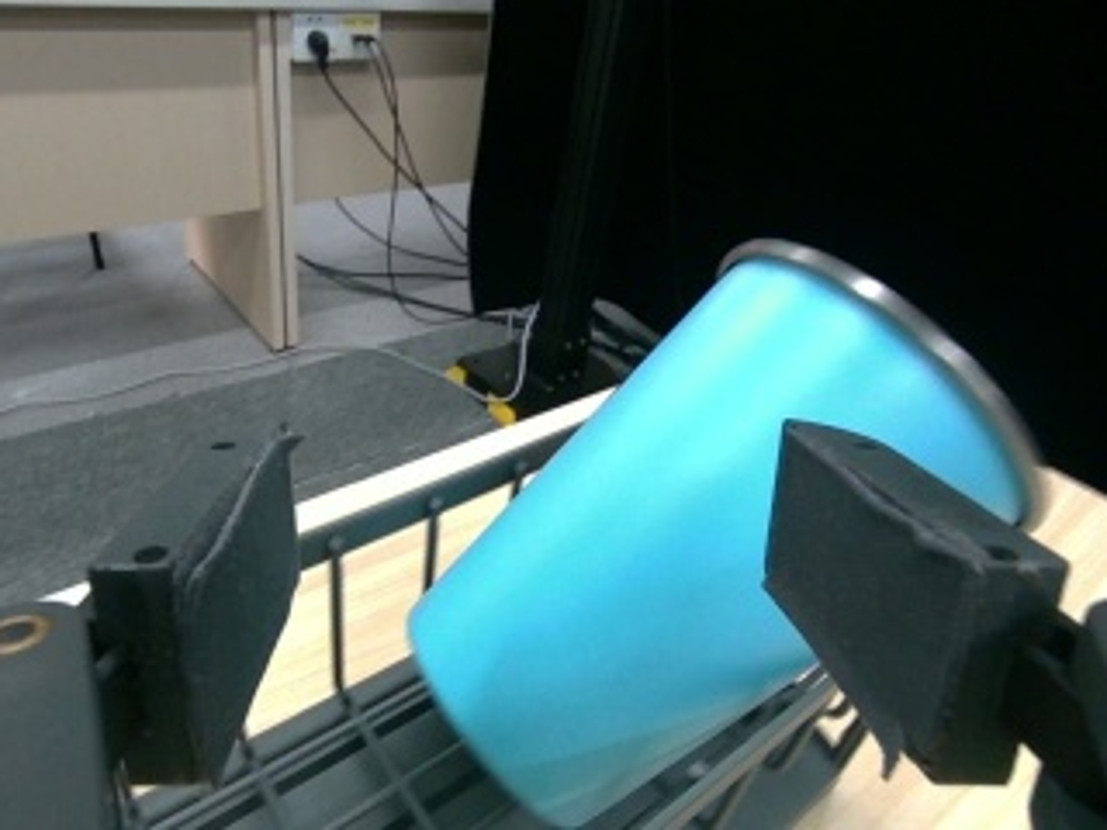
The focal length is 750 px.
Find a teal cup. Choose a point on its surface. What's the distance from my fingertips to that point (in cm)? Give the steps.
Where the fingertips would meet: pixel (537, 465), depth ≈ 11.4 cm
Teal cup: pixel (603, 634), depth ≈ 14.8 cm
Ahead = object depth - fingertip depth = 14.8 - 11.4 = 3.4 cm
Right of the fingertips ≈ 1.6 cm
Down from the fingertips ≈ 3.6 cm
Straight-line distance = sqrt(ahead^2 + right^2 + down^2) = sqrt(3.4^2 + 1.6^2 + 3.6^2) = 5.2 cm
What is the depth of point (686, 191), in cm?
125.7
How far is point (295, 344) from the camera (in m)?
1.651
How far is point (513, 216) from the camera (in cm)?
142.2
